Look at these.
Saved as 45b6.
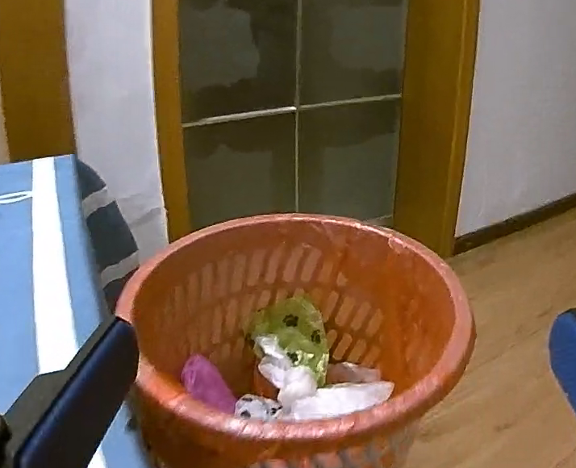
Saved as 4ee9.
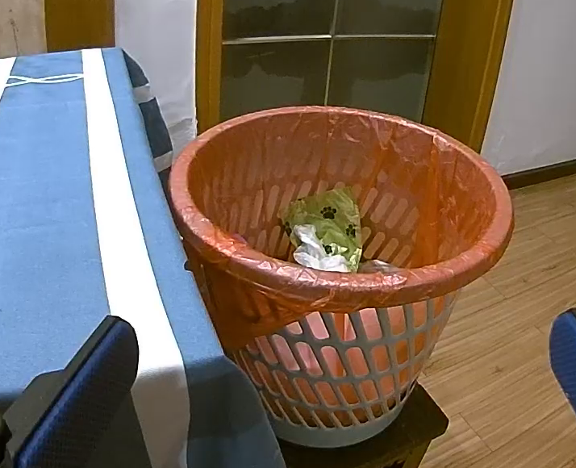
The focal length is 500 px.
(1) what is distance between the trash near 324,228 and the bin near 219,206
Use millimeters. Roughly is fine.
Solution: 129 mm.
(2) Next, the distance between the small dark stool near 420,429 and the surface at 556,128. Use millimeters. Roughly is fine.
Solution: 1798 mm.
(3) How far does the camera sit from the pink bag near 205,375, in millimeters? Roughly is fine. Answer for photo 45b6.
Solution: 462 mm.
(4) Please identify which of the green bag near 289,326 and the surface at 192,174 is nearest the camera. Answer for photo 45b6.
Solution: The green bag near 289,326.
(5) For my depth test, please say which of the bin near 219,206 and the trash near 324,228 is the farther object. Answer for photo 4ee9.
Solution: The trash.
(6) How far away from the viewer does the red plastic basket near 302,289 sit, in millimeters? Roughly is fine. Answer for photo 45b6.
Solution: 531 mm.
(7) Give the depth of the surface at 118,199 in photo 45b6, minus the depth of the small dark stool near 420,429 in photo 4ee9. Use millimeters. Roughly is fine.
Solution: 649 mm.
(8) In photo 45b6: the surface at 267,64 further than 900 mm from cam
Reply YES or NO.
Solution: YES.
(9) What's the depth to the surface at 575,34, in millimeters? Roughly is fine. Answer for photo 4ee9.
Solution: 1613 mm.
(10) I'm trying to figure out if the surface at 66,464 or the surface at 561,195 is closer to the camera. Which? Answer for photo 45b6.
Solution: The surface at 66,464.
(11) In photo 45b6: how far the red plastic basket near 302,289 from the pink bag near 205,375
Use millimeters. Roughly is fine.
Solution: 141 mm.
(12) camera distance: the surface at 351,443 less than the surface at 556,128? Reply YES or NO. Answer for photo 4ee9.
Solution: YES.
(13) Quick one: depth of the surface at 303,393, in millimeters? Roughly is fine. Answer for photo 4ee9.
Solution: 407 mm.
